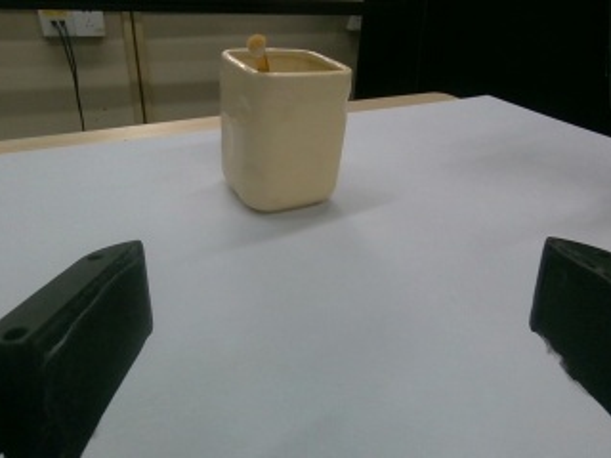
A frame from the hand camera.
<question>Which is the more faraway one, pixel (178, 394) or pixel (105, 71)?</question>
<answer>Pixel (105, 71), it's more distant.</answer>
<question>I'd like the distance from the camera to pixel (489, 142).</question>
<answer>52.4 cm.</answer>
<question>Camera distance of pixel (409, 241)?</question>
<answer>Estimated at 31.9 cm.</answer>
